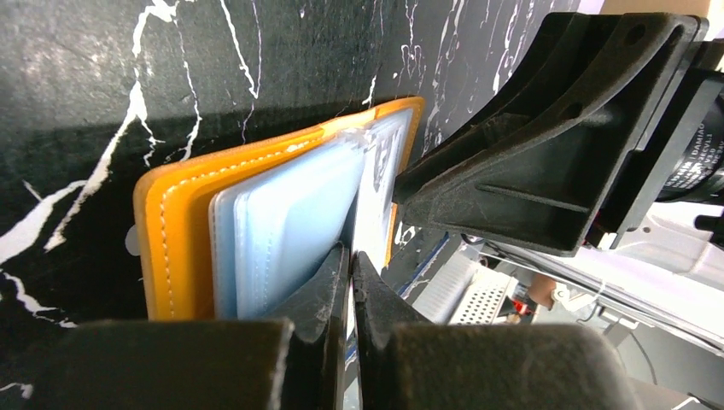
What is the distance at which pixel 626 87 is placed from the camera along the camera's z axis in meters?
0.144

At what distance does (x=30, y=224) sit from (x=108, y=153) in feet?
0.061

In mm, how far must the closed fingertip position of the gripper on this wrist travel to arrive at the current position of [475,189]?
64

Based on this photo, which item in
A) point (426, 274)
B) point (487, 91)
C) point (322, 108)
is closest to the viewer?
point (322, 108)

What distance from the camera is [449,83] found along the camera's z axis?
223mm

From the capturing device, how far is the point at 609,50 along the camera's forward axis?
5.69 inches

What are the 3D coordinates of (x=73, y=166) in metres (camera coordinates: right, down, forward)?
(-0.054, -0.008, 0.069)

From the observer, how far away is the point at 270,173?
9.2 cm

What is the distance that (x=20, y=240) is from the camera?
0.067 m

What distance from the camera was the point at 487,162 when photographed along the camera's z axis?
0.158 meters

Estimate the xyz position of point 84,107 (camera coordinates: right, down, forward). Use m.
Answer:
(-0.050, -0.019, 0.067)

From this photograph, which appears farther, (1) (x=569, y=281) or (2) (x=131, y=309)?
(1) (x=569, y=281)

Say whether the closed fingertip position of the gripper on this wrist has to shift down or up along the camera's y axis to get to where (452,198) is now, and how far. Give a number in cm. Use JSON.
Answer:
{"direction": "up", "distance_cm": 2.2}

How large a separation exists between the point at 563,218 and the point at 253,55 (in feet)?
0.494

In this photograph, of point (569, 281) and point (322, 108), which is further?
point (569, 281)

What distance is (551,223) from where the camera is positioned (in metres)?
0.174

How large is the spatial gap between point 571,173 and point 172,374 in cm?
17.7

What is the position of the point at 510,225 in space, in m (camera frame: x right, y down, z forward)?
(0.074, 0.008, 0.176)

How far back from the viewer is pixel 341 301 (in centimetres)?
8.9

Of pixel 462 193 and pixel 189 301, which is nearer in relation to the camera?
pixel 189 301

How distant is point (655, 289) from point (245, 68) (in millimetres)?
877

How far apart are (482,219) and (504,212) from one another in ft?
0.034

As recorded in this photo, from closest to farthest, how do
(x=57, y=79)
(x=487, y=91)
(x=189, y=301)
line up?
1. (x=57, y=79)
2. (x=189, y=301)
3. (x=487, y=91)

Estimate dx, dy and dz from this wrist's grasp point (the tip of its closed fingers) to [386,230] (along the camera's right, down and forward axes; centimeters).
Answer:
(1.9, -0.6, 5.0)

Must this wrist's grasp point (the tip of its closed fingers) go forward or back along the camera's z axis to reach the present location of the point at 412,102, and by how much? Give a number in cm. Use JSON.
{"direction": "forward", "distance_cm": 3.2}

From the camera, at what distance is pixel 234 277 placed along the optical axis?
0.084 metres

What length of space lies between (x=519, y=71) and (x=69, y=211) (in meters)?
0.193
